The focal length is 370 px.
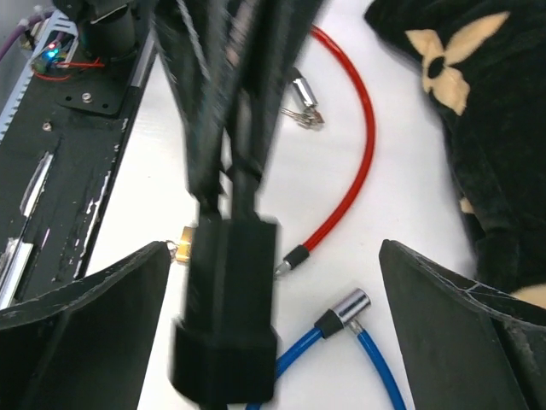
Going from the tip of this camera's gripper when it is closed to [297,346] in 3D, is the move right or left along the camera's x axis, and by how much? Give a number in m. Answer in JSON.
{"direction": "right", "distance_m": 0.023}

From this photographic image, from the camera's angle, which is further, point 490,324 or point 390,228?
point 390,228

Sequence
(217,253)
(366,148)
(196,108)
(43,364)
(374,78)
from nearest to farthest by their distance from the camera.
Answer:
(43,364) → (217,253) → (196,108) → (366,148) → (374,78)

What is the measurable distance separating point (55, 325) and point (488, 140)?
0.451 m

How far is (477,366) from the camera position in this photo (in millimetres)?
77

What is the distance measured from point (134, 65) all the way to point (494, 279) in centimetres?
46.7

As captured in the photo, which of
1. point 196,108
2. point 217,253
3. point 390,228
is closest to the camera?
point 217,253

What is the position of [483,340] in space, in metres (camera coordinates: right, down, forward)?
(0.043, 0.028, 0.075)

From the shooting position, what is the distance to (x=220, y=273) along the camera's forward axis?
91 millimetres

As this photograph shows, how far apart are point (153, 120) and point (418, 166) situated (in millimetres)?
338

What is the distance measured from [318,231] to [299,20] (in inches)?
12.38

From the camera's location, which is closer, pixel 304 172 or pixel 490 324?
pixel 490 324

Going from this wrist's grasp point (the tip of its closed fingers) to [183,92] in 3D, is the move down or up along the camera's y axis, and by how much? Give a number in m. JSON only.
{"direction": "up", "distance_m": 0.059}

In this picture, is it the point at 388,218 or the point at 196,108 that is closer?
the point at 196,108

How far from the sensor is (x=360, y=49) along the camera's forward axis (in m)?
0.539

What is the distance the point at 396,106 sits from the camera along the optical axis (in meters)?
0.510

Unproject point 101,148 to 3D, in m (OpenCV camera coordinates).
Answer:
(-0.189, -0.063, 0.408)

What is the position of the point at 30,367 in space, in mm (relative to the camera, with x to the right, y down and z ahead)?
(-43, 29, 66)

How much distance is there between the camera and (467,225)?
1.482 ft

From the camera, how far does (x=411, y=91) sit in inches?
20.69

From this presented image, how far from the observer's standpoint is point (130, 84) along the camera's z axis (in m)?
0.444

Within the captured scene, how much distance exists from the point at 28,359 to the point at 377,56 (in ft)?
1.866

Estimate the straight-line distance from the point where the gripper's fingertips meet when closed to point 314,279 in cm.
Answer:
25.8

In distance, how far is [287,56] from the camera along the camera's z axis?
0.113 meters

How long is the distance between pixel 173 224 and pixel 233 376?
12.69 inches

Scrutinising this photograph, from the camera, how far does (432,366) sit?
9.9 centimetres

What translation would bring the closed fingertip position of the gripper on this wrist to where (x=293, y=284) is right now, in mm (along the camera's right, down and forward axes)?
(21, 67, 240)
